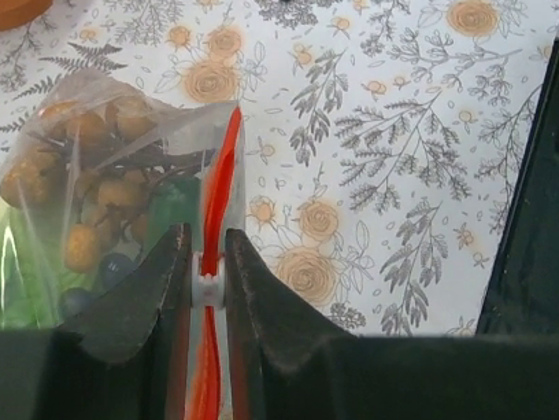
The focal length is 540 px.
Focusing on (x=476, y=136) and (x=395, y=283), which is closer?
(x=395, y=283)

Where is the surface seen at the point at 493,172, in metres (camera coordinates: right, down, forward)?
(0.149, -0.027, 0.395)

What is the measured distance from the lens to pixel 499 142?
40.4 cm

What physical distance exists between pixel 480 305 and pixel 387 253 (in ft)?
0.21

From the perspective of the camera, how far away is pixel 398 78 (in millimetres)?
424

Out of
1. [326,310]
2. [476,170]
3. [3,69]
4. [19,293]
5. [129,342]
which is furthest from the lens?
[3,69]

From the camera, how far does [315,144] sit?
40.0cm

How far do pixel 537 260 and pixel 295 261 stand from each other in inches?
6.14

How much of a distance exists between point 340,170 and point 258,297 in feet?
1.00

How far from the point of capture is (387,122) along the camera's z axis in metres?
0.41

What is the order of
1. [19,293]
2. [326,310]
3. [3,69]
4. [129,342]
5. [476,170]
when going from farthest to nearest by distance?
1. [3,69]
2. [476,170]
3. [326,310]
4. [19,293]
5. [129,342]

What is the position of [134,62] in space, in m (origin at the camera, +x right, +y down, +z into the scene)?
(-0.119, -0.122, 0.427)

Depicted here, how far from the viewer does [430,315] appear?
355 millimetres

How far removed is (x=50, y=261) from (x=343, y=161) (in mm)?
225

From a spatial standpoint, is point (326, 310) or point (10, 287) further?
point (326, 310)

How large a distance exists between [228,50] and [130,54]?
0.08m

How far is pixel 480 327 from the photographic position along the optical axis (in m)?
0.35

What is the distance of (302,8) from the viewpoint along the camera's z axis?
17.74 inches

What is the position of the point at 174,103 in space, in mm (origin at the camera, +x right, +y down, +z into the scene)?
(-82, -84, 413)

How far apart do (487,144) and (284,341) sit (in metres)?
0.36

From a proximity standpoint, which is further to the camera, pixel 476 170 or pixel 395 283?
pixel 476 170

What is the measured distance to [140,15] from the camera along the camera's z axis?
447mm

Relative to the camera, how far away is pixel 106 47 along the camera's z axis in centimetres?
43.3
